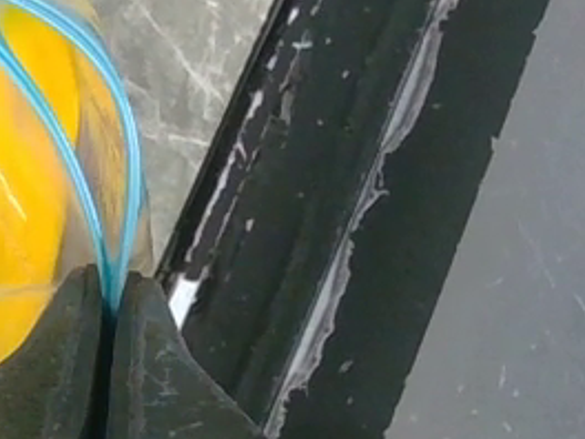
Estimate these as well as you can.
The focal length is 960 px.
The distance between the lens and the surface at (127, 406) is 9.1 cm.
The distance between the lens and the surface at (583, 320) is 47.8 cm.
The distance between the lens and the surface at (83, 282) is 13.2 cm.
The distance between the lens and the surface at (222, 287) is 39.5 cm.
